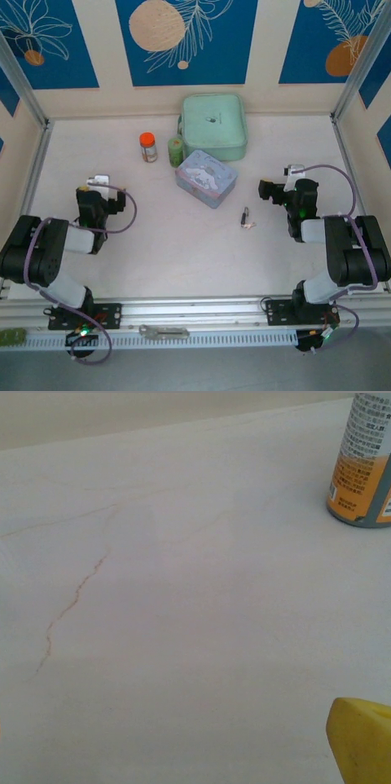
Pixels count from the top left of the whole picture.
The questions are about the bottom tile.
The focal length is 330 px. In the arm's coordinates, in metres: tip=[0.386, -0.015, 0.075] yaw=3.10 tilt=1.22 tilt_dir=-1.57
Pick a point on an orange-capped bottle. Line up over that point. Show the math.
Orange-capped bottle: at (377, 460)
Going straight down, the gripper lands at: (180, 778)
Error right in the image ≈ 0.124 m
Error up in the image ≈ 0.141 m
Image right, in the arm's axes = (cos(yaw), sin(yaw)) = (cos(3.10), sin(3.10)) = (-0.999, 0.042)
Image up, in the arm's axes = (-sin(yaw), cos(yaw)) = (-0.042, -0.999)
Move = error right × image right + error up × image up = 0.124 × (-0.999, 0.042) + 0.141 × (-0.042, -0.999) = (-0.130, -0.136) m
New position = tip + move = (0.386, -0.015) + (-0.130, -0.136) = (0.256, -0.151) m
Distance to move = √((-0.130)² + (-0.136)²) = 0.188 m
Lined up before moving (within 0.02 m)? 0.188 ≥ 0.02, so no
